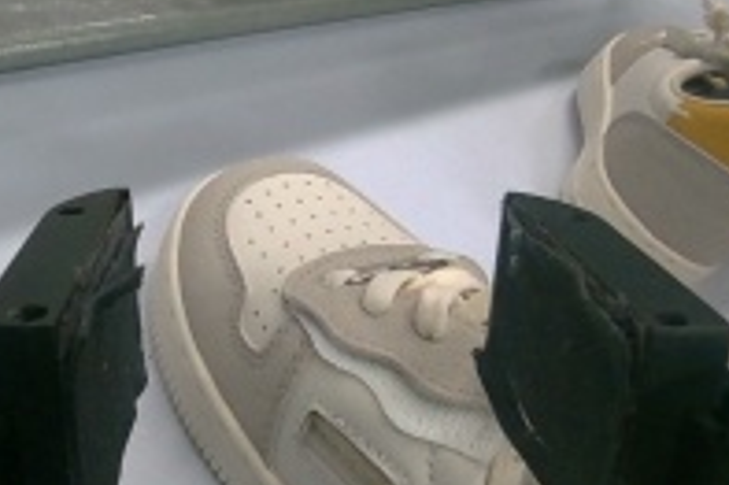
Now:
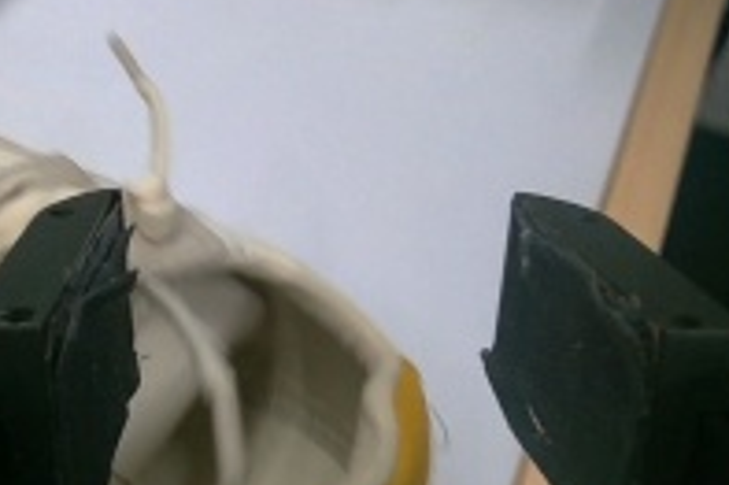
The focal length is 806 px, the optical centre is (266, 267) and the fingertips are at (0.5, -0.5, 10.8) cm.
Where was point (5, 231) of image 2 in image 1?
[443, 286]
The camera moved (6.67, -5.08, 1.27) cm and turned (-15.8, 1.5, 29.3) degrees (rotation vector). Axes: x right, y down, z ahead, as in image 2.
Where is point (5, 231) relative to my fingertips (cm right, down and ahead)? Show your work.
Same point in image 1: (443, 286)
Lens distortion: small
With the camera's turn undone = (443, 286) rotated by (15.8, -1.5, -29.3) degrees = (358, -20)
Disparity in x = 358 - 5 = 353 px
Pixels from centre = 358 - 266 = 92 px
Depth = (focal length × move right - pixels from centre × move ahead) / disparity = (806 × 6.67 - 92 × 1.27) / 353 = (5376.02 - 116.84) / 353 = 5259.18 / 353 = 14.9 cm
Right of the camera = (x - centre x) × depth / focal length = (5 - 266) × 14.9 / 806 = -4.8 cm
Down from the camera = (y - centre y) × depth / focal length = (231 - 267) × 14.9 / 806 = -0.7 cm
From the fingertips = (right, down, depth) - fingertips = (-4.8, -0.7, 14.9) - (0.5, -0.5, 10.8) = (-5.3, -0.2, 4.1) cm
Would closing now pinch that exact spot? no
